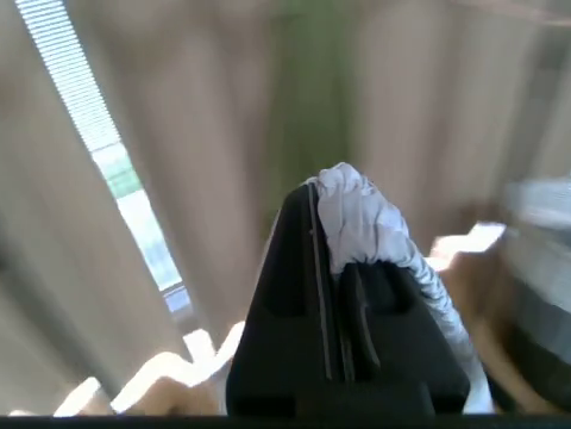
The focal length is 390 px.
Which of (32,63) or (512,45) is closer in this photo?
(32,63)

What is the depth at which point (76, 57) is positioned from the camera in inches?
19.06

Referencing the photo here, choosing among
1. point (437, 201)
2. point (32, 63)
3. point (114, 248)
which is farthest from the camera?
point (437, 201)

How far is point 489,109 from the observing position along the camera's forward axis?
2.685 feet

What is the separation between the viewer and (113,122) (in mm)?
544

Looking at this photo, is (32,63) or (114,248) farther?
(114,248)

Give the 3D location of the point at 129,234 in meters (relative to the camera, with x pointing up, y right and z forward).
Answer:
(-0.032, -0.258, 0.644)

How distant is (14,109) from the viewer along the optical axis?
0.487 meters

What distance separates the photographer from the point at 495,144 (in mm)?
885

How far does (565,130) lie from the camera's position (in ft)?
3.076

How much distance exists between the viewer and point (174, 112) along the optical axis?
1.858 ft

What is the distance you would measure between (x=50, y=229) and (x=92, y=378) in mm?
388

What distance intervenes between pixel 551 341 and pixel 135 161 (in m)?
0.809

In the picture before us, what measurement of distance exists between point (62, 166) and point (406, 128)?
0.613 meters

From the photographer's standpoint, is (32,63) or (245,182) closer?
(32,63)

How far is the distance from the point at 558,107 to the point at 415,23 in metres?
0.486

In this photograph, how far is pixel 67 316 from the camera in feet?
2.317

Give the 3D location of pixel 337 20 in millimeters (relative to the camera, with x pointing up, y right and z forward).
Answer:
(309, 83, 613)

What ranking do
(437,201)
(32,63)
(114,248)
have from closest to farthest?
(32,63), (114,248), (437,201)

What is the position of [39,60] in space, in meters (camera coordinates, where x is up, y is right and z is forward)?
(0.186, -0.295, 0.468)

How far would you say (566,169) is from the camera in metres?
1.032

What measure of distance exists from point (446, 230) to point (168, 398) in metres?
0.822

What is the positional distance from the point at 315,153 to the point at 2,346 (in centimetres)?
65.9
